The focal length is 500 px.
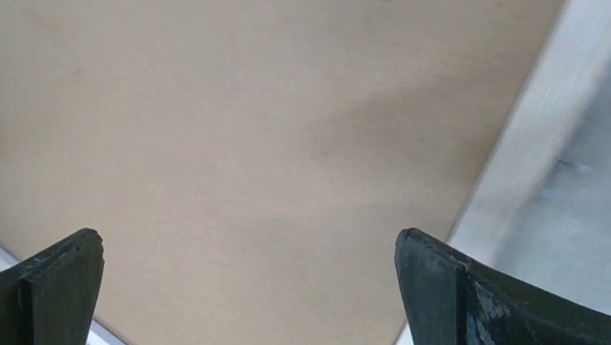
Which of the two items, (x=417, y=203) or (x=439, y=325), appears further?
(x=417, y=203)

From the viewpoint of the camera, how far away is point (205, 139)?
0.230 metres

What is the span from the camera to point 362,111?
0.618 ft

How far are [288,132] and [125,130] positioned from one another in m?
0.098

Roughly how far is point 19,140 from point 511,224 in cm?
28.9

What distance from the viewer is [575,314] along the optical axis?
0.287 feet

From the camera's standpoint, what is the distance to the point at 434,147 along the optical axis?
180 millimetres

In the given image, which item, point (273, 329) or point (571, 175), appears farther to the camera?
point (273, 329)

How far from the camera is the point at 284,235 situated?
22.8 centimetres

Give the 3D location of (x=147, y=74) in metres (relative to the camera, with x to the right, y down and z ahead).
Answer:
(-0.075, -0.046, 0.232)

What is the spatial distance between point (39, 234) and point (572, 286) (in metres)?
0.324

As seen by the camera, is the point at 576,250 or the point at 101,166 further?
the point at 101,166

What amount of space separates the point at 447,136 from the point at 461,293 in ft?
0.266

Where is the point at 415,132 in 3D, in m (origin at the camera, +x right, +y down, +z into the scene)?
(0.038, -0.014, 0.182)

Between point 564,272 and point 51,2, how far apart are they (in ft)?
0.844

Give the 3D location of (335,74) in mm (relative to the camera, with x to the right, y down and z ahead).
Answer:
(10, -36, 188)

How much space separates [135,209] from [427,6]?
7.31 inches

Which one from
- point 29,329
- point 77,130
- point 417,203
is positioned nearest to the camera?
point 29,329

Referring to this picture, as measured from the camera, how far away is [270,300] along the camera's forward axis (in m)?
0.245

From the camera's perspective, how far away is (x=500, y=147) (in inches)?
6.69

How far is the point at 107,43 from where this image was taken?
23.7 centimetres

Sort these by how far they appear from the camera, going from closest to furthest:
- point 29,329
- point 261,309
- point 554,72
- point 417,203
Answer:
point 29,329 < point 554,72 < point 417,203 < point 261,309

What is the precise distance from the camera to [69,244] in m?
0.121
